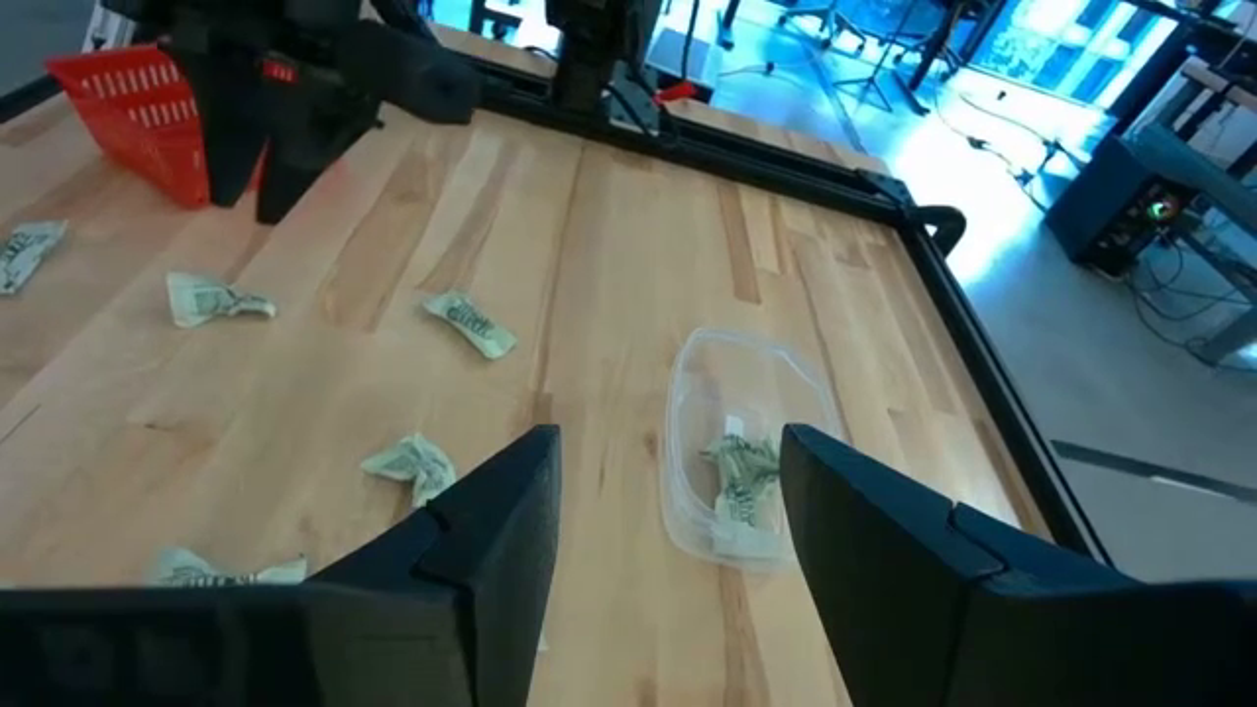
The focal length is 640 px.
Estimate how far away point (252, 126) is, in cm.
30.3
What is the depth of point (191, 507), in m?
0.275
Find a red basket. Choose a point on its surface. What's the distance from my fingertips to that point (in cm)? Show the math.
Where the fingertips would meet: at (686, 460), depth ≈ 10.9 cm
Red basket: at (124, 85), depth ≈ 41.4 cm
Ahead = object depth - fingertip depth = 41.4 - 10.9 = 30.5 cm
Right of the fingertips ≈ -33.7 cm
Down from the fingertips ≈ -19.2 cm
Straight-line distance = sqrt(ahead^2 + right^2 + down^2) = sqrt(30.5^2 + (-33.7)^2 + (-19.2)^2) = 49.3 cm
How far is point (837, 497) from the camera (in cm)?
8.5
